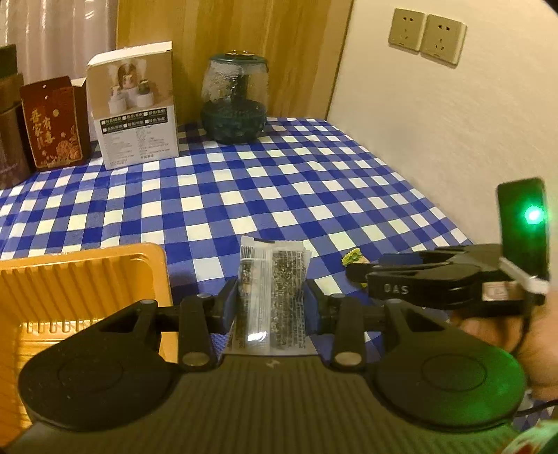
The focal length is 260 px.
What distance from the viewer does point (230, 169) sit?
401 millimetres

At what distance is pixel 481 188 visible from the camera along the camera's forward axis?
32.0 cm

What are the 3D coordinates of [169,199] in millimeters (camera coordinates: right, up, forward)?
(-138, 29, 332)

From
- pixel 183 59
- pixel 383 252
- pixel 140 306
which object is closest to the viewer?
pixel 140 306

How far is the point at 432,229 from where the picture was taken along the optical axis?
36.1cm

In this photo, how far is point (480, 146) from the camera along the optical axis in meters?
0.307

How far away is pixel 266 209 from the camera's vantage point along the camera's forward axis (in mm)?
342

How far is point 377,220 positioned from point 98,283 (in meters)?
0.350

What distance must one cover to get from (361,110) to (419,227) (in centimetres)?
32.3

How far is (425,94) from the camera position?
1.240 feet

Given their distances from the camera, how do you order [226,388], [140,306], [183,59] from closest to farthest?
1. [226,388]
2. [140,306]
3. [183,59]

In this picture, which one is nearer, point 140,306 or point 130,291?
point 140,306

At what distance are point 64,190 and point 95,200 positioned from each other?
0.077m

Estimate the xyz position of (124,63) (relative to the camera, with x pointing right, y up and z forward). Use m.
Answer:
(-0.207, 0.221, 0.273)

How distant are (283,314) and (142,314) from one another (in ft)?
0.268

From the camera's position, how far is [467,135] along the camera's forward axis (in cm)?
32.5

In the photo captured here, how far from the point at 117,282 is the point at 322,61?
61.2cm

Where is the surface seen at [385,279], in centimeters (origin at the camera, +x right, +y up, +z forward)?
(8.3, -4.3, 17.6)

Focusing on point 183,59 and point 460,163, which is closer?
point 460,163

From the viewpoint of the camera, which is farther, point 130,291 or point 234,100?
point 234,100

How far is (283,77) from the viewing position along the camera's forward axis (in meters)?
0.532

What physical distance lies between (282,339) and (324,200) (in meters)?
0.270

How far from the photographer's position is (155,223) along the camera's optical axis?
29.6 cm
